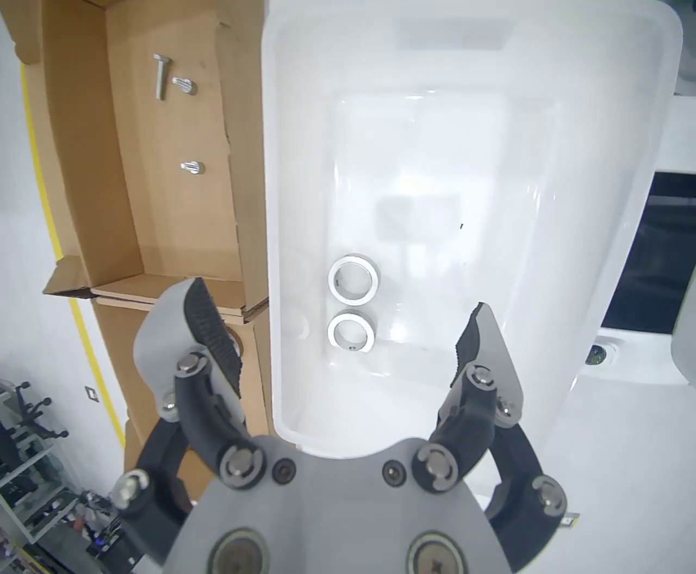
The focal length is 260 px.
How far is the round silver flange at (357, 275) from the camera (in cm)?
26.0
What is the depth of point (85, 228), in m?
0.272
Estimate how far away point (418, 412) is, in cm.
28.9
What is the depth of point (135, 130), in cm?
27.6
